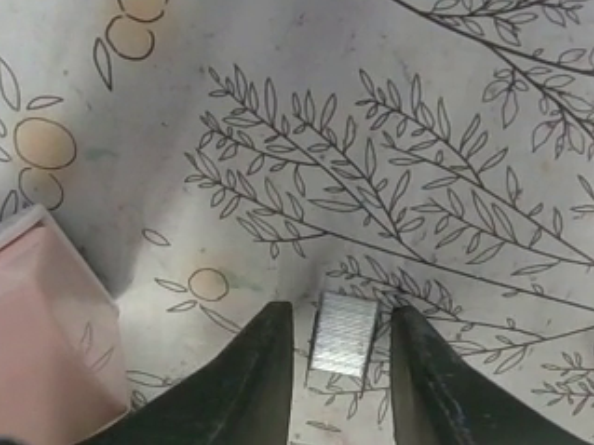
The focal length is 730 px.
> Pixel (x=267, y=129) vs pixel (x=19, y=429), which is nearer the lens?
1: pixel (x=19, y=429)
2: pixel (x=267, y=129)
1
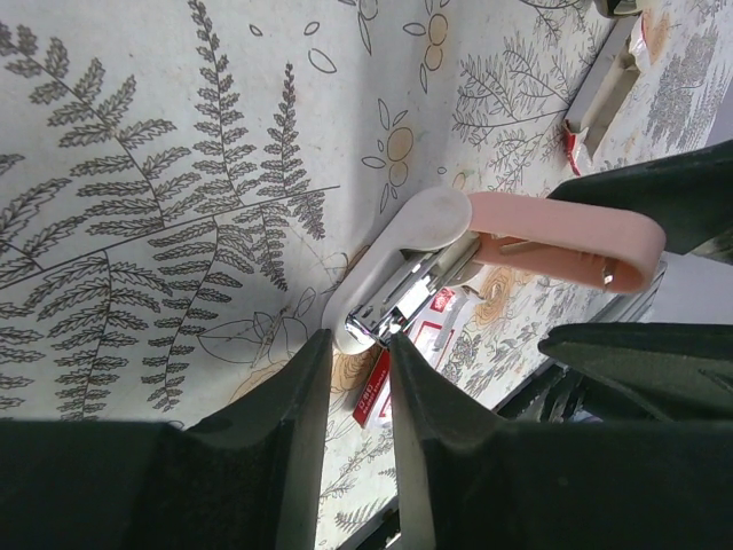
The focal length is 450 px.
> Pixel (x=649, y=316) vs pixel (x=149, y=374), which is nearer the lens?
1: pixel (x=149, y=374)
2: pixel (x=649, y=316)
1
